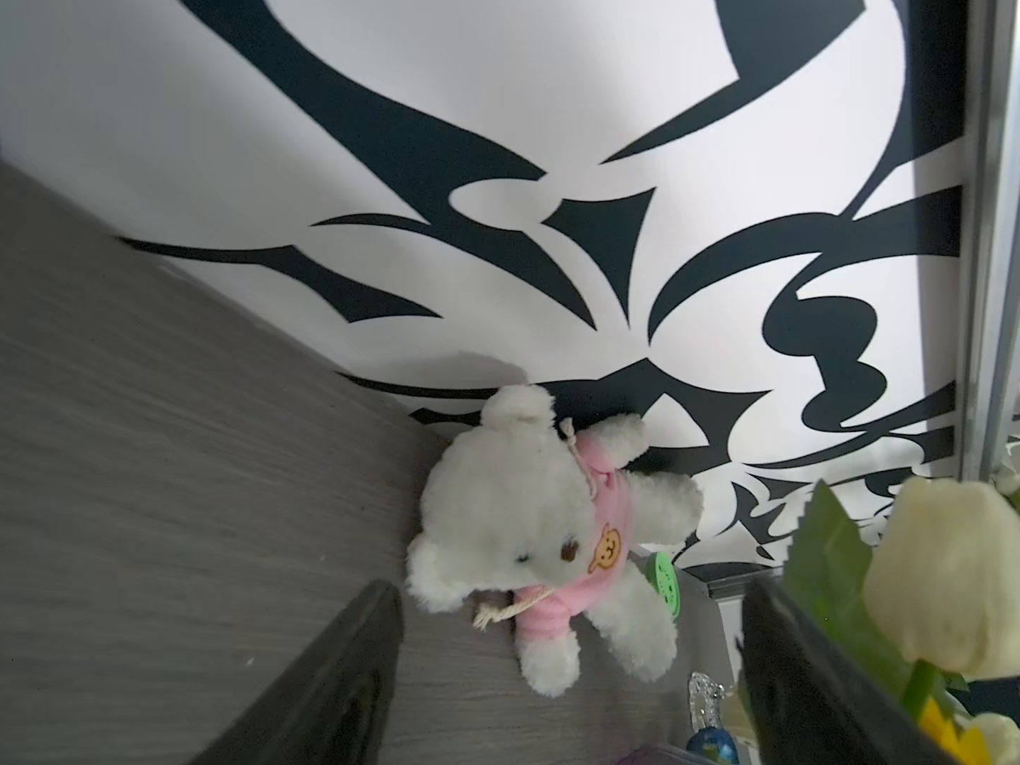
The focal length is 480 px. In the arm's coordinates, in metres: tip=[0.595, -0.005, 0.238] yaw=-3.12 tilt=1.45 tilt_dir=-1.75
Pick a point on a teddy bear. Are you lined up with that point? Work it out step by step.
Teddy bear: at (538, 514)
Where the gripper would land if it went straight down: (64, 752)
Offset right in the image ~ 0.149 m
Offset up in the image ~ 0.129 m
Image right, in the arm's axes = (cos(yaw), sin(yaw)) = (cos(-3.12), sin(-3.12)) = (-1.000, -0.022)
Image up, in the arm's axes = (-sin(yaw), cos(yaw)) = (0.022, -1.000)
Move = offset right * image right + offset up * image up = 0.149 * (-1.000, -0.022) + 0.129 * (0.022, -1.000) = (-0.146, -0.132) m
Goal = tip + move = (0.595, -0.005) + (-0.146, -0.132) = (0.449, -0.137) m
Distance to move = sqrt((-0.146)**2 + (-0.132)**2) = 0.197 m
Lined up (within 0.02 m)? 0.197 >= 0.02, so no
